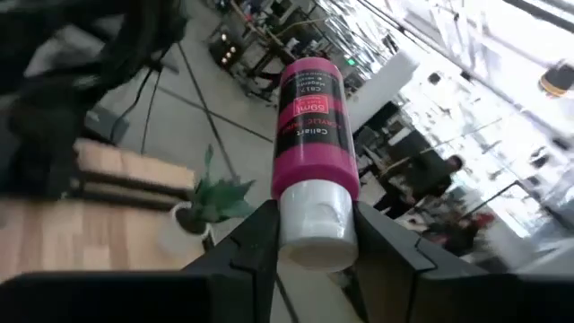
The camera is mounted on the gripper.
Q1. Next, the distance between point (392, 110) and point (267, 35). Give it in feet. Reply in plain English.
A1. Going straight from point (392, 110) to point (267, 35) covers 7.8 feet.

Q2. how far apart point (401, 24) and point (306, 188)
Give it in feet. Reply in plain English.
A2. Measured point to point, point (401, 24) and point (306, 188) are 18.4 feet apart.

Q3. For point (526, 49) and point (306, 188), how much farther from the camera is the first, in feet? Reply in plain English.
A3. From the camera, point (526, 49) is more distant than point (306, 188) by 11.6 feet.

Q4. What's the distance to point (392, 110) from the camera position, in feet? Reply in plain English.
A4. The depth of point (392, 110) is 14.9 feet.

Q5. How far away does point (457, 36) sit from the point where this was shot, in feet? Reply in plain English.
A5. From where the picture was taken, point (457, 36) is about 14.2 feet away.

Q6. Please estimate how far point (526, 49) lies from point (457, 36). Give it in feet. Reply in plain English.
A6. A straight line from point (526, 49) to point (457, 36) would be 3.1 feet long.

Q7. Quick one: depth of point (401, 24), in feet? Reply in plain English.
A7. Point (401, 24) has a depth from the camera of 15.9 feet.

